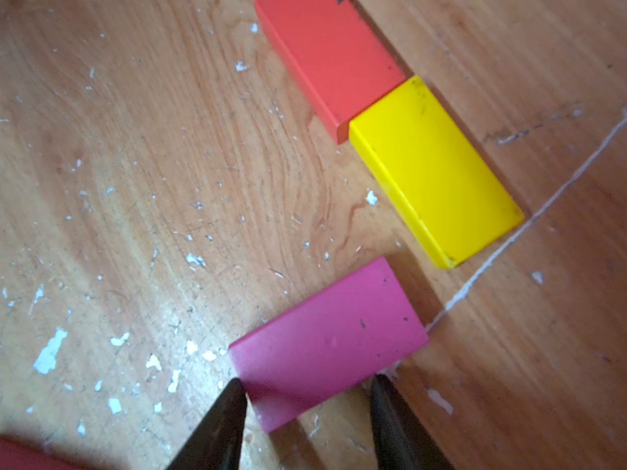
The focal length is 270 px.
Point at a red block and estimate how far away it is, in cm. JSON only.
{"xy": [328, 58], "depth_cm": 10.5}
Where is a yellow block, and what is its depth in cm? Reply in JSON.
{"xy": [429, 169], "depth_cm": 9.4}
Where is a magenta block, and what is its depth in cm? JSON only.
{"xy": [328, 340], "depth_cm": 8.9}
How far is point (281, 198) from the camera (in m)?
0.115
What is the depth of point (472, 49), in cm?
11.2
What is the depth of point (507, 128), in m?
0.106
